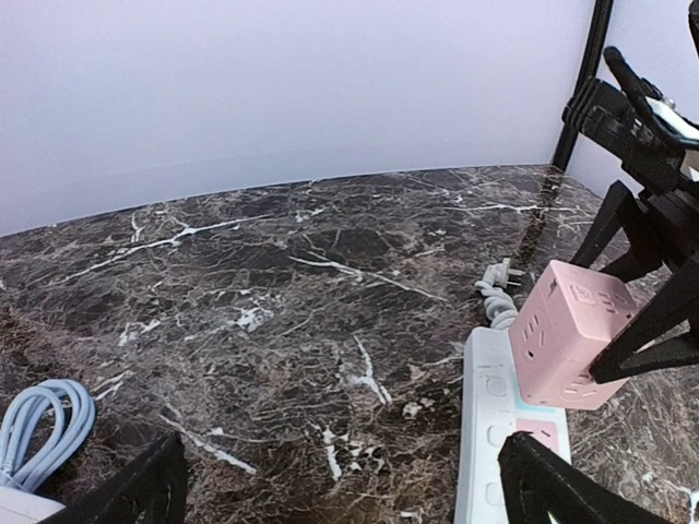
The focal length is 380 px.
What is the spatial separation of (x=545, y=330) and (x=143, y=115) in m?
0.495

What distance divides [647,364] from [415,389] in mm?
179

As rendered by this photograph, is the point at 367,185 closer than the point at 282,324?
No

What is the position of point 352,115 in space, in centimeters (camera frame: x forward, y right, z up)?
(53.6, 1.8, 22.4)

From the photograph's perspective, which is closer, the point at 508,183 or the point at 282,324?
the point at 282,324

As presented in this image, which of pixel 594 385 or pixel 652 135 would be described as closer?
pixel 652 135

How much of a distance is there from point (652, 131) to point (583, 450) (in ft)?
0.838

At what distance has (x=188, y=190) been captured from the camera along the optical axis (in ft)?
1.659

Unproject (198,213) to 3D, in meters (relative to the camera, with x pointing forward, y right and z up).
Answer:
(0.454, -0.182, 0.064)

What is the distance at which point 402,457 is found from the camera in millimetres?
234

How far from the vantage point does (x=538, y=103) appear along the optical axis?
65.4cm

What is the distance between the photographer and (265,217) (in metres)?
0.456

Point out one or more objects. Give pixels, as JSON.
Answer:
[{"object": "light blue cable coil", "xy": [43, 420]}]

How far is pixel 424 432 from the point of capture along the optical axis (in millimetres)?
251

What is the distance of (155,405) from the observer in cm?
24.6

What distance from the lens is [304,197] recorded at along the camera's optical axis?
0.502 m

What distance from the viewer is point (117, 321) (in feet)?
0.999

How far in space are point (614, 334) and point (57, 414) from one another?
350 millimetres
